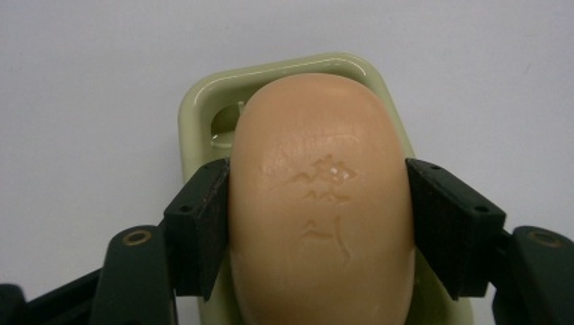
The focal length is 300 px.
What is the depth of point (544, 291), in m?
0.049
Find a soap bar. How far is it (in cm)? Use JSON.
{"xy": [321, 241], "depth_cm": 7.4}
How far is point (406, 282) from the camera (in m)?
0.080
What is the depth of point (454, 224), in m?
0.070
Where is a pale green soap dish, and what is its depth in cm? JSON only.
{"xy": [215, 98], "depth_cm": 12.1}
